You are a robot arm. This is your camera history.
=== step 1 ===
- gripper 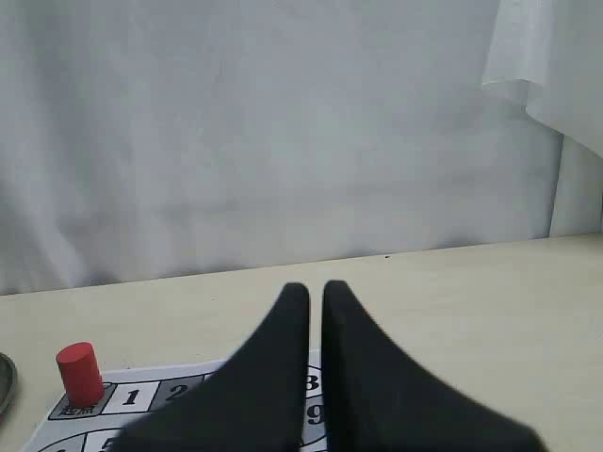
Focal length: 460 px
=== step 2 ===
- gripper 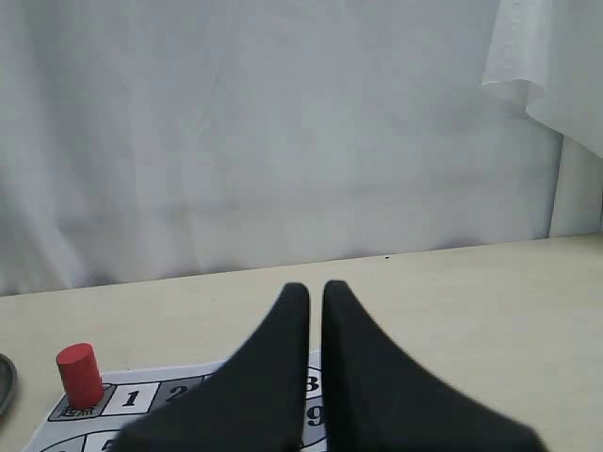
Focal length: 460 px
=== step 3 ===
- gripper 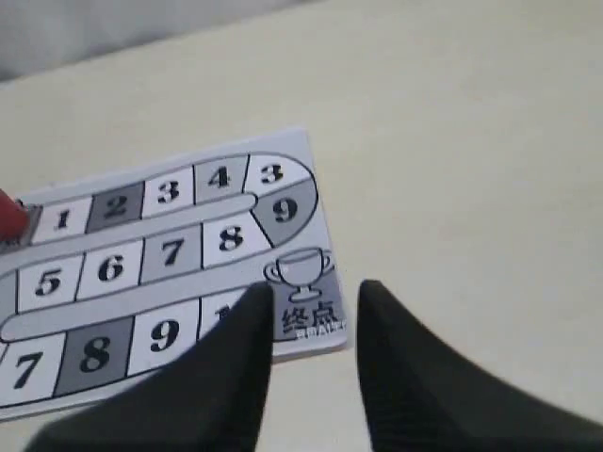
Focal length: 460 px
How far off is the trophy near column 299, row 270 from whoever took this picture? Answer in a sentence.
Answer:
From where the picture was taken, the trophy near column 299, row 270 is about 316 millimetres away.
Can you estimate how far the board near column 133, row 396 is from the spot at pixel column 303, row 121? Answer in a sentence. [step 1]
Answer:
The distance from the spot at pixel column 303, row 121 to the board near column 133, row 396 is 420 millimetres.
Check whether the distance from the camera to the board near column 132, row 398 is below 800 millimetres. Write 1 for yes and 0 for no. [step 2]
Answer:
1
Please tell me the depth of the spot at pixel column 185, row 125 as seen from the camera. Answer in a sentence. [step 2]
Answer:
The image puts the spot at pixel column 185, row 125 at a depth of 680 millimetres.
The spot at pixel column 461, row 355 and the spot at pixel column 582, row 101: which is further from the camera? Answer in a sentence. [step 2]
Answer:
Of the spot at pixel column 461, row 355 and the spot at pixel column 582, row 101, the camera is farther from the spot at pixel column 582, row 101.
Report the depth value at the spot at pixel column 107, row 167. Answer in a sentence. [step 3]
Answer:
Measured from the camera, the spot at pixel column 107, row 167 is 432 millimetres away.
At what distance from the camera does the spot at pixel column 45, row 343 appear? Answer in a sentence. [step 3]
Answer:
The estimated depth of the spot at pixel column 45, row 343 from the camera is 314 millimetres.
